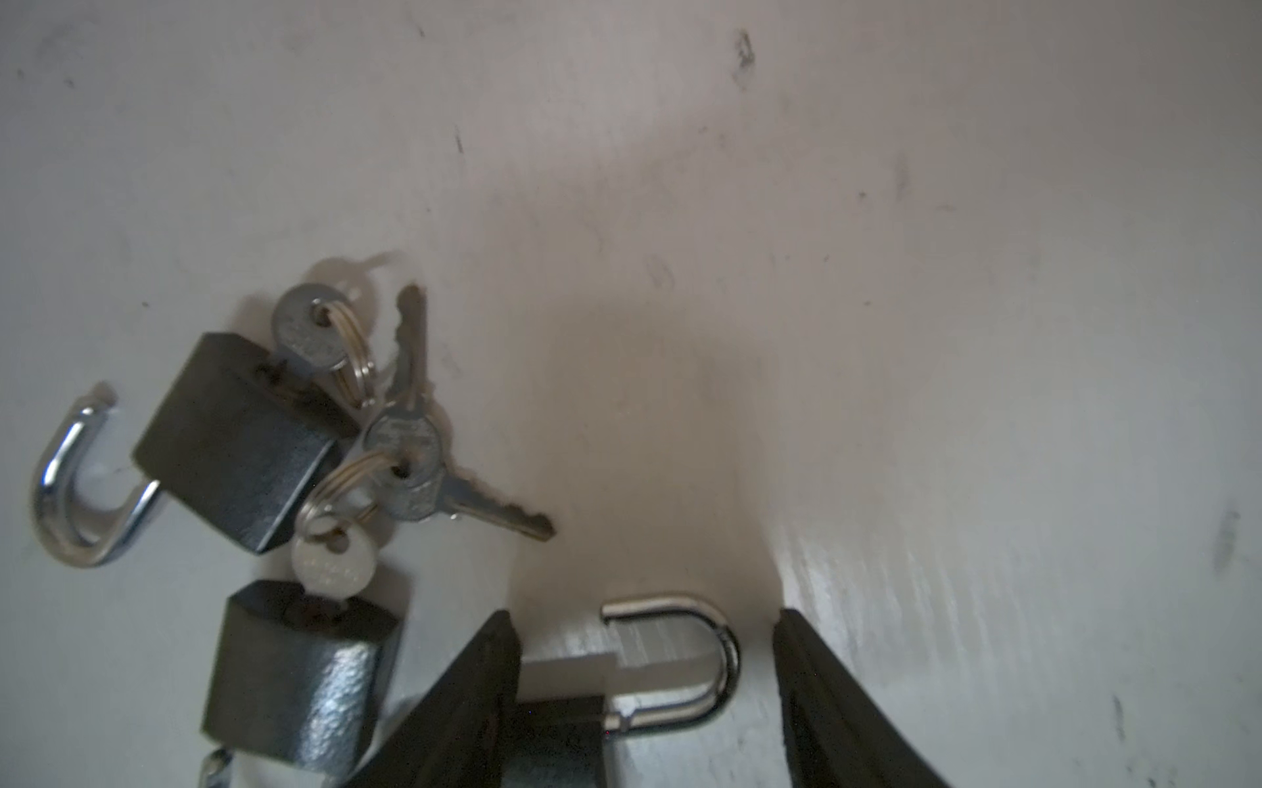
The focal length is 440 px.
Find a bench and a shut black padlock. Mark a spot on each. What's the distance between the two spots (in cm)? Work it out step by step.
Bench: at (888, 273), depth ~ 9.2 cm
Shut black padlock: at (293, 675), depth ~ 8.7 cm
Offset across the image ~ 14.1 cm
Depth offset = 9.2 - 8.7 = 0.5 cm
Straight-line distance = sqrt(offset across the image**2 + depth offset**2) = sqrt(14.1**2 + 0.5**2) = 14.1 cm
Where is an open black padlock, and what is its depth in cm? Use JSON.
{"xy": [232, 444], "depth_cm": 8.2}
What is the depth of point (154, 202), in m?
0.09
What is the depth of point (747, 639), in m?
0.10
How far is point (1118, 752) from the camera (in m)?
0.10
